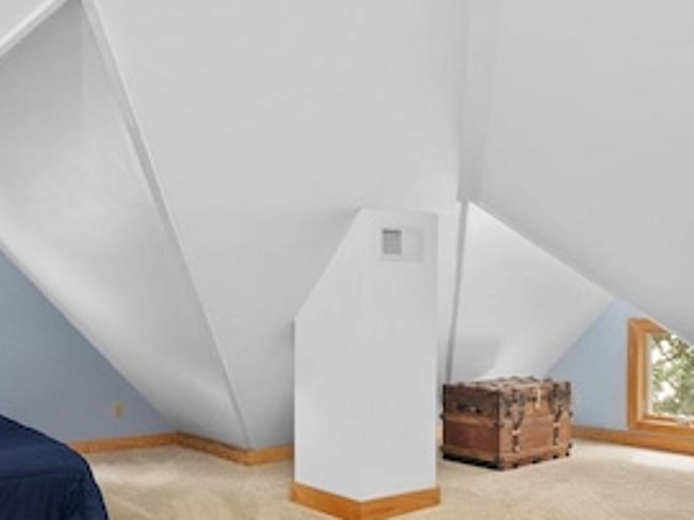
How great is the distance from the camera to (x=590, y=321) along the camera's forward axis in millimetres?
7765

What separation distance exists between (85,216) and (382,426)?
2196 millimetres

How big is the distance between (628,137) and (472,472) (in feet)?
9.63

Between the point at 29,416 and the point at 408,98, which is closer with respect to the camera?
the point at 408,98

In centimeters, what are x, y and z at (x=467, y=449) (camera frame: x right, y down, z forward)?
(92, 149, 657)

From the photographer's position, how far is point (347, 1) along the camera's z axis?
4.00 metres

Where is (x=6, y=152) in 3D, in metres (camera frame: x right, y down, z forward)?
(-2.10, -0.66, 5.06)

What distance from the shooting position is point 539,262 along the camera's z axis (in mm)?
6670

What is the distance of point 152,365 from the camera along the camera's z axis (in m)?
6.18

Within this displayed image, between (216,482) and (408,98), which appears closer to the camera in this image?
(408,98)

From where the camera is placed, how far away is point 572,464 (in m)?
6.58

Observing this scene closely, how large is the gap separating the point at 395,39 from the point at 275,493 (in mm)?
2903

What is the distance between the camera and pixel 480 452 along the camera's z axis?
6460 mm

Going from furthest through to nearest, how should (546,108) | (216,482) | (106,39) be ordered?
(216,482) → (546,108) → (106,39)

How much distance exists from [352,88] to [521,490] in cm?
294

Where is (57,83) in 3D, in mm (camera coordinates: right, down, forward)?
(-1463, -886, 4191)

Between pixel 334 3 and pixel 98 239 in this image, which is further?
pixel 98 239

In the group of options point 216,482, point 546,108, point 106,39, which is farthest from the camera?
point 216,482

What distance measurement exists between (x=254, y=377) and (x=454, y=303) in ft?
5.62

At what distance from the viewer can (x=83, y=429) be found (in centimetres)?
666

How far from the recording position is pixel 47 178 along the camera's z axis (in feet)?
16.2

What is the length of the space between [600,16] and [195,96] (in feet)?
6.00

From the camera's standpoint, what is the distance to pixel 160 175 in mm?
4185
